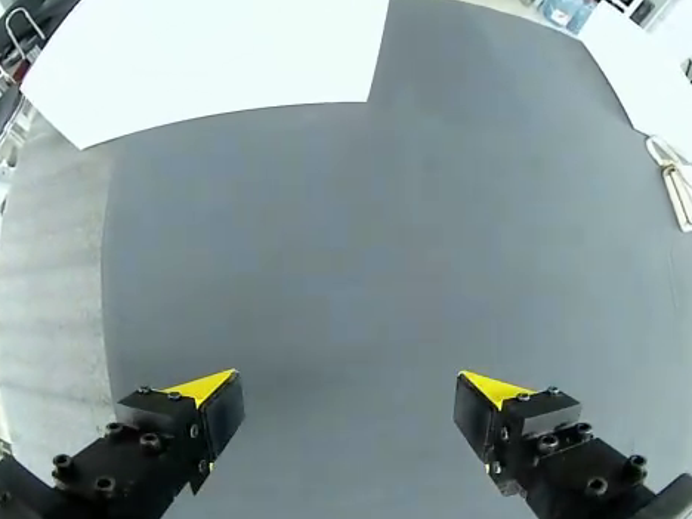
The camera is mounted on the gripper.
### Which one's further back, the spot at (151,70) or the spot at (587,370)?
In this photo, of the spot at (151,70) and the spot at (587,370), the more distant one is the spot at (587,370).

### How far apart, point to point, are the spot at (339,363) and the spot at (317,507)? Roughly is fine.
The 3D distance between the spot at (339,363) and the spot at (317,507) comes to 0.15 m.

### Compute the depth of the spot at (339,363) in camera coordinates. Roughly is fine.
The estimated depth of the spot at (339,363) from the camera is 0.26 m.

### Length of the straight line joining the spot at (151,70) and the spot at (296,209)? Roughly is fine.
Measured in 3D, the distance from the spot at (151,70) to the spot at (296,209) is 0.21 m.

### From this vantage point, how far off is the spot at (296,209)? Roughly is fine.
The distance from the camera to the spot at (296,209) comes out to 0.29 m.

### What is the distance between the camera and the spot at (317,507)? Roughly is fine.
The distance from the camera to the spot at (317,507) is 0.22 m.

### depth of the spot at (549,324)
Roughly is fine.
The distance from the camera to the spot at (549,324) comes out to 0.28 m.

